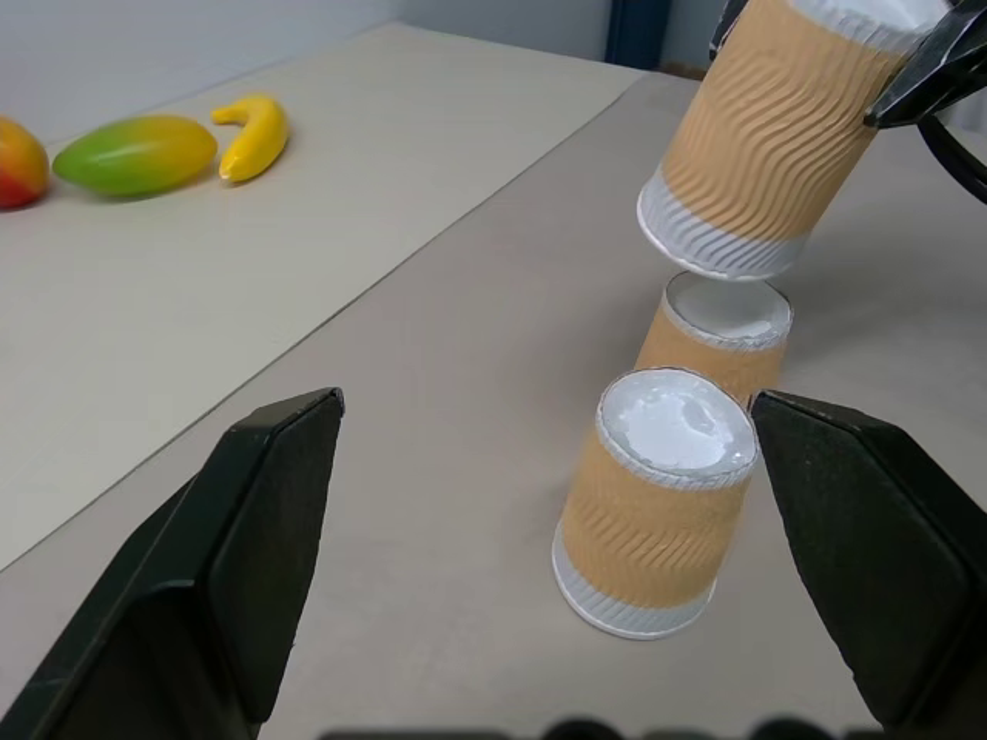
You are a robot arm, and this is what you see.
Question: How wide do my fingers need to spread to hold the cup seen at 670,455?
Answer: About 54 mm, judging by the image.

